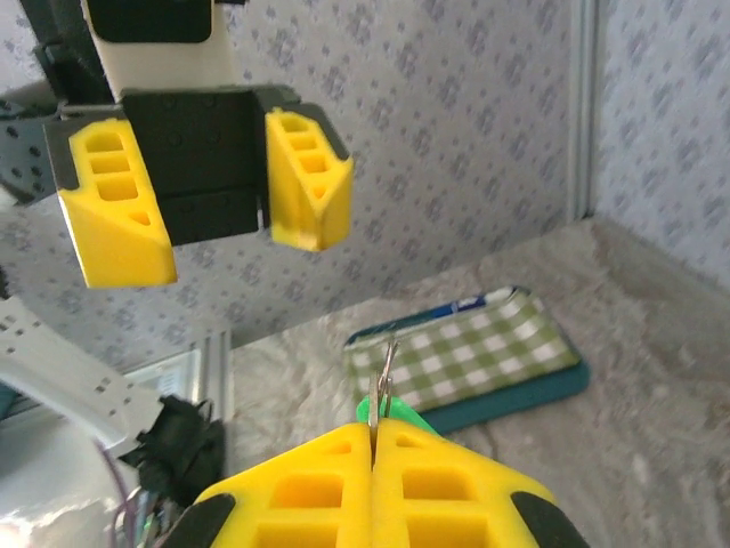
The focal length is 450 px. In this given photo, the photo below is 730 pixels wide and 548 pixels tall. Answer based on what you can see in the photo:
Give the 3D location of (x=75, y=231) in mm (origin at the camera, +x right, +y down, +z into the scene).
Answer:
(-86, -13, 131)

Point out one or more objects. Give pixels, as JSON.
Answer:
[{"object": "ring", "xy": [386, 371]}, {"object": "green key", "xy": [363, 410]}]

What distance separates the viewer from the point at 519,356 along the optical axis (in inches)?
23.97

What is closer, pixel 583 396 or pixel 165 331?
pixel 583 396

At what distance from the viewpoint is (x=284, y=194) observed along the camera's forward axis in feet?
0.58

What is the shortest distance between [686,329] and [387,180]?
0.49m

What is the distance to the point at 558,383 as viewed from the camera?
0.56 meters

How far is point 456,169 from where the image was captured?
78.5 cm

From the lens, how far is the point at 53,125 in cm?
14.8

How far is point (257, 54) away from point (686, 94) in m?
0.59

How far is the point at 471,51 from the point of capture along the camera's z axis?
686mm

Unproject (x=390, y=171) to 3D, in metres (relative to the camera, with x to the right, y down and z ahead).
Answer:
(0.041, -0.174, 0.756)

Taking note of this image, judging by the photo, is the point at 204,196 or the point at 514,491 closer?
the point at 514,491

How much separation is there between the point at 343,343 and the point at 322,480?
66.6 centimetres

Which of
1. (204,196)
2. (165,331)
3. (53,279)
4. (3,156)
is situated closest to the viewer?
(204,196)

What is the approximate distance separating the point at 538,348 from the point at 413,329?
188 millimetres

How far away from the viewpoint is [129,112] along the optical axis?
0.570 feet

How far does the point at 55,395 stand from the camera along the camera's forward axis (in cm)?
42.8
